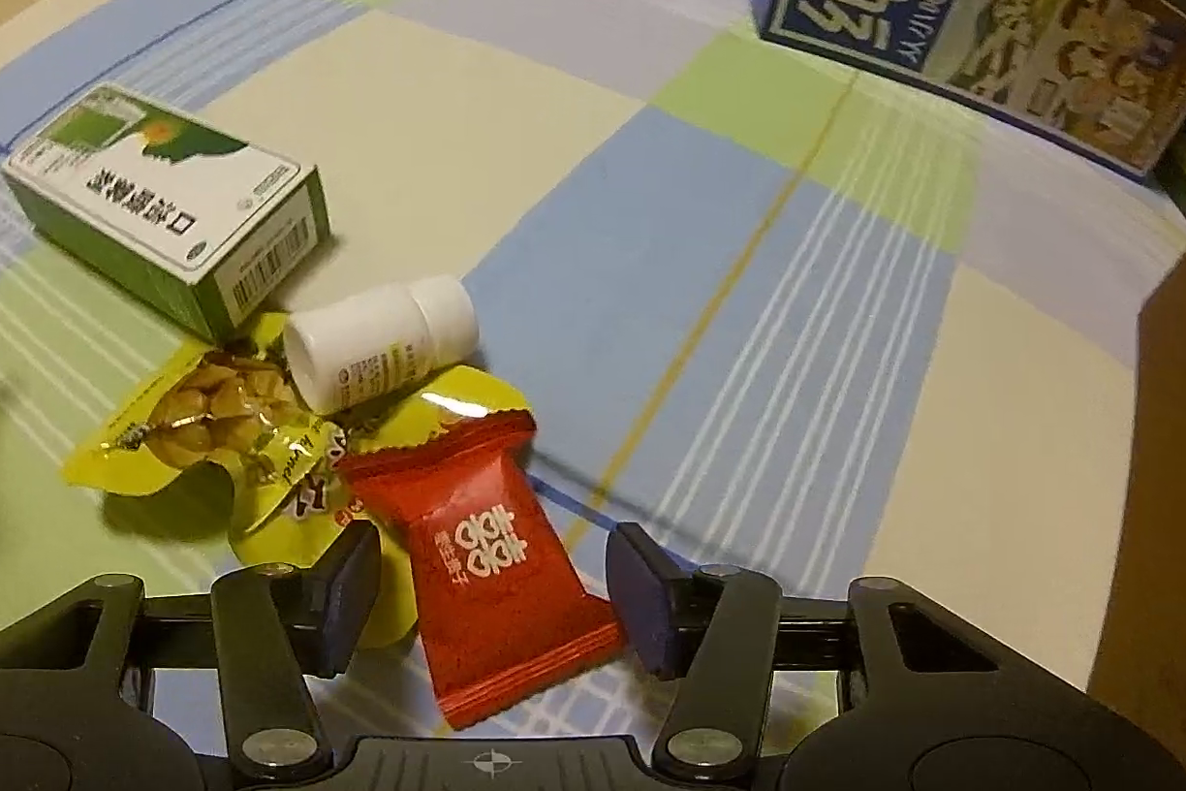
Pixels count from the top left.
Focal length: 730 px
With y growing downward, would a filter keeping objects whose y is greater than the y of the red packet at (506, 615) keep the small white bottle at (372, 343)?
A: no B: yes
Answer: A
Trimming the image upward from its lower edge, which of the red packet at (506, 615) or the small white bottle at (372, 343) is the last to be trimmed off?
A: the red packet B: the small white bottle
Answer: B
